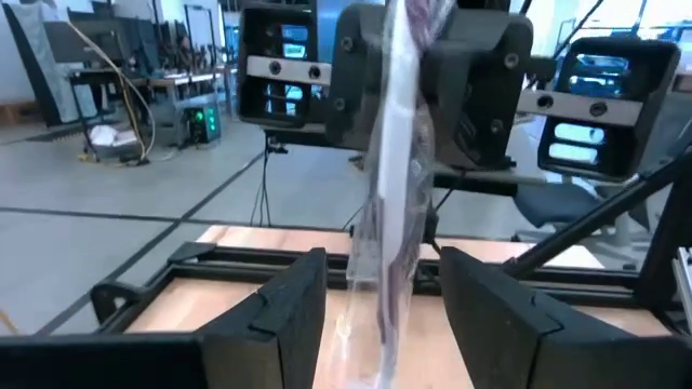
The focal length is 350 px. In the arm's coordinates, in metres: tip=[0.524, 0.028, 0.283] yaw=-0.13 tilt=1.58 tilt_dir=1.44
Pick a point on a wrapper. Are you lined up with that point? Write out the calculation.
Wrapper: pixel (400, 158)
Spot straight below the gripper: (381, 258)
Error right in the image: about 0.003 m
Error up in the image: about -0.003 m
Image right, in the arm's axes = (cos(yaw), sin(yaw)) = (cos(-0.13), sin(-0.13)) = (0.992, -0.130)
Image up, in the arm's axes = (-sin(yaw), cos(yaw)) = (0.130, 0.992)
Move = error right * image right + error up * image up = 0.003 * (0.992, -0.130) + (-0.003) * (0.130, 0.992) = (0.003, -0.003) m
Target = tip + move = (0.524, 0.028) + (0.003, -0.003) = (0.527, 0.025) m
Distance to move = sqrt(0.003^2 + (-0.003)^2) = 0.004 m
Lined up (within 0.02 m)? 0.004 < 0.02, so yes
